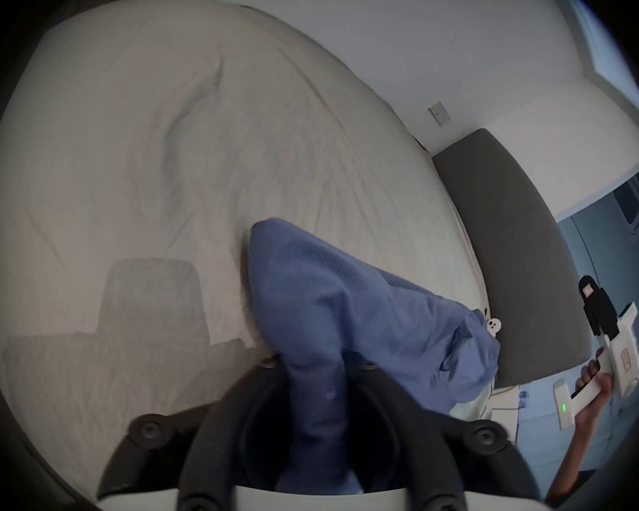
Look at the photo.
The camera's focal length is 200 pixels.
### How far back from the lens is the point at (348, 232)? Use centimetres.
18.3cm

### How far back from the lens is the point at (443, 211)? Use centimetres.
61.9cm

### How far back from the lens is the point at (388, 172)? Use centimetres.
33.7cm

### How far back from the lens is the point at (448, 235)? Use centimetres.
52.6cm

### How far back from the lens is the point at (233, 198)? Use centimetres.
11.9cm

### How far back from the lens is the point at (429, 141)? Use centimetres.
118.3cm

